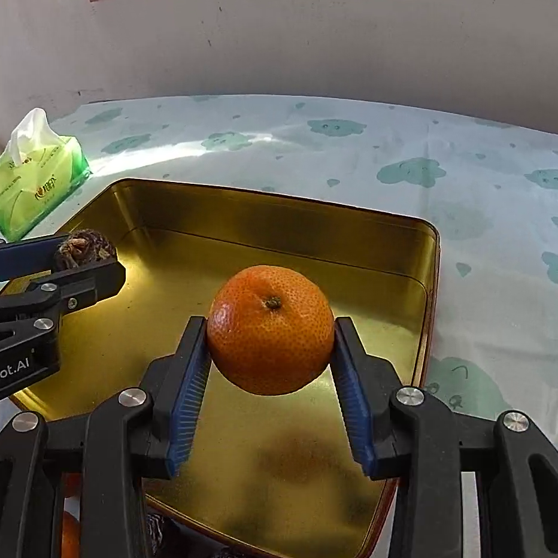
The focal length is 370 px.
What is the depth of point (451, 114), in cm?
40.3
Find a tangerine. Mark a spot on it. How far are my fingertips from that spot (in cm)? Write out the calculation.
Where the fingertips would meet: pixel (272, 334), depth ≈ 12.9 cm
Tangerine: pixel (269, 318), depth ≈ 10.2 cm
Forward = object depth − fingertip depth = 10.2 − 12.9 = -2.7 cm
Right of the fingertips ≈ -0.1 cm
Down from the fingertips ≈ -1.2 cm
Straight-line distance = √(forward² + right² + down²) = √((-2.7)² + (-0.1)² + (-1.2)²) = 3.0 cm
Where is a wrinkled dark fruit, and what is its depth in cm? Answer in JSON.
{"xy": [166, 540], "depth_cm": 10.5}
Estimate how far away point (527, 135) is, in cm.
35.2
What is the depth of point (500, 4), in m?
0.358
